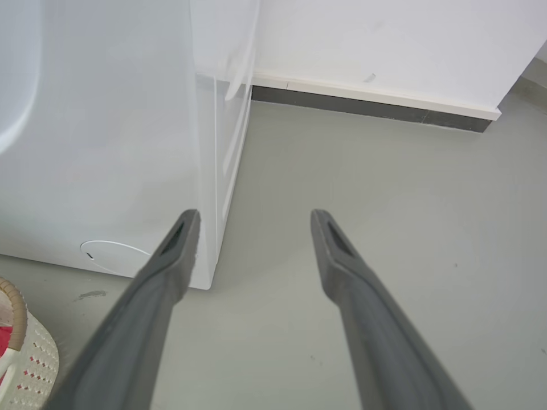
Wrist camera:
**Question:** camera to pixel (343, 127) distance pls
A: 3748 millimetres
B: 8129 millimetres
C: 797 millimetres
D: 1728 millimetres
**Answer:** C

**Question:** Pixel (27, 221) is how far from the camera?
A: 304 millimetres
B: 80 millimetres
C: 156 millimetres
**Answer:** A

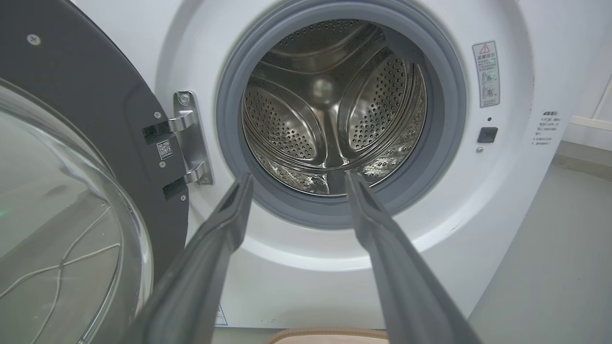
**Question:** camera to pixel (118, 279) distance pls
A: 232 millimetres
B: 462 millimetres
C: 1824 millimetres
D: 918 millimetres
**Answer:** A

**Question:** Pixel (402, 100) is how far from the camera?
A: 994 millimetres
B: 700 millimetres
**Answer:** B

